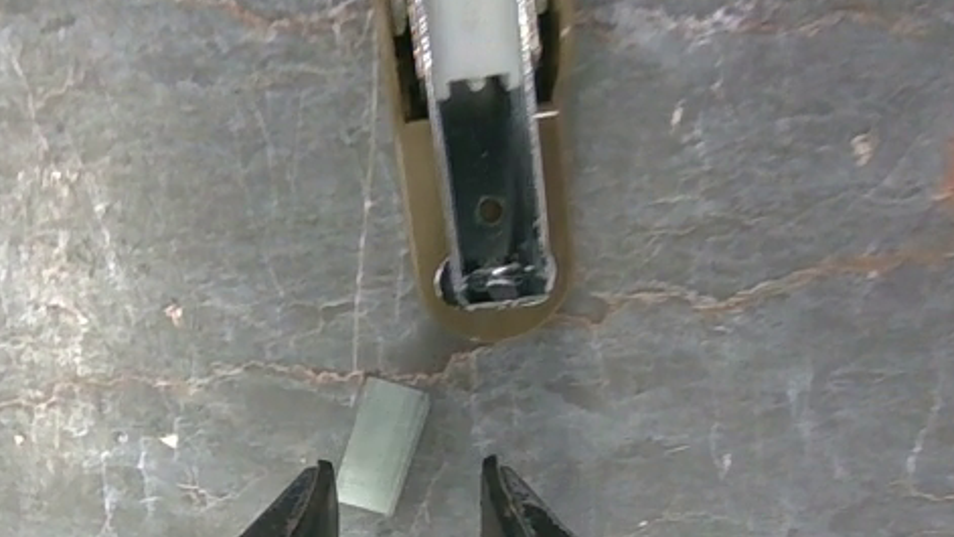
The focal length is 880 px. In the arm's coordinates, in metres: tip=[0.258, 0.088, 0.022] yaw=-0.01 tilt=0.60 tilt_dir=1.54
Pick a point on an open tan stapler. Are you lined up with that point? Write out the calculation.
Open tan stapler: pixel (485, 122)
Spot straight below the gripper: (407, 451)
Offset right in the picture ≈ 0.011 m
Offset up in the picture ≈ 0.059 m
Picture right, in the arm's axes = (cos(yaw), sin(yaw)) = (cos(-0.01), sin(-0.01)) = (1.000, -0.010)
Picture up, in the arm's axes = (-sin(yaw), cos(yaw)) = (0.010, 1.000)
Move = offset right · picture right + offset up · picture up = 0.011 · (1.000, -0.010) + 0.059 · (0.010, 1.000) = (0.012, 0.059) m
Target = tip + move = (0.258, 0.088) + (0.012, 0.059) = (0.270, 0.147) m
Distance to move = √(0.012² + 0.059²) = 0.060 m
Lined up (within 0.02 m)? 0.060 ≥ 0.02, so no
